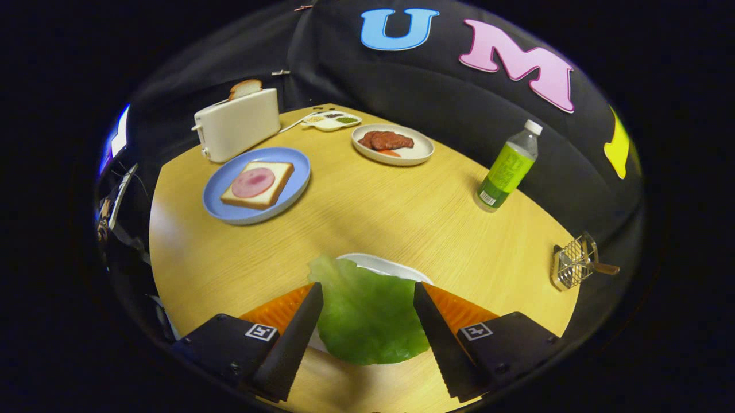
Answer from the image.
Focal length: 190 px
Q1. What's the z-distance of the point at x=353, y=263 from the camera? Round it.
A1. about 0.19 m

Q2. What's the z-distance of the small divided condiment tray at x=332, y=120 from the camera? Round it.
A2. about 0.49 m

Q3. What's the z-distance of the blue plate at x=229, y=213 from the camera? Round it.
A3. about 0.23 m

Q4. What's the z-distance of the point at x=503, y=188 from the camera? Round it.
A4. about 0.27 m

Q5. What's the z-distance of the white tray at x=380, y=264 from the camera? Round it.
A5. about 0.21 m

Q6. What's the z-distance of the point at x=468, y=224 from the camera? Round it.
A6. about 0.29 m

